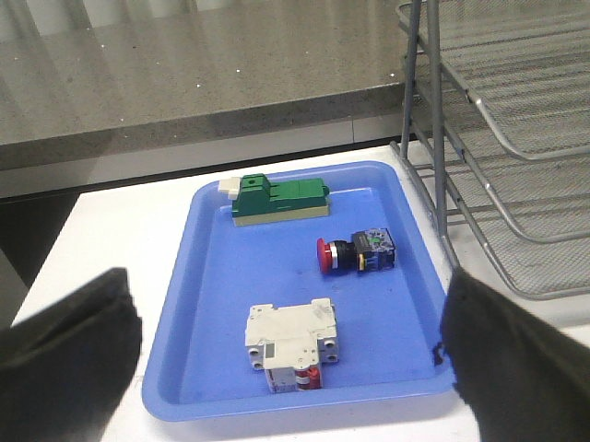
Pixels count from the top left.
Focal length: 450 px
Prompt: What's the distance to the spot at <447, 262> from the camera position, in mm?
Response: About 463mm

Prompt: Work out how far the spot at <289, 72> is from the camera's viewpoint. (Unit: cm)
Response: About 70.3cm

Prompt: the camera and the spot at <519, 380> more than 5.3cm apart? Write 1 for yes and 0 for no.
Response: 1

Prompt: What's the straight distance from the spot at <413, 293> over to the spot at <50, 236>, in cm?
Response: About 58.9cm

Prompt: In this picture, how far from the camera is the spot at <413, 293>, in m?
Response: About 0.428m

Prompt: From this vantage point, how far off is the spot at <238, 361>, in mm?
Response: About 401mm

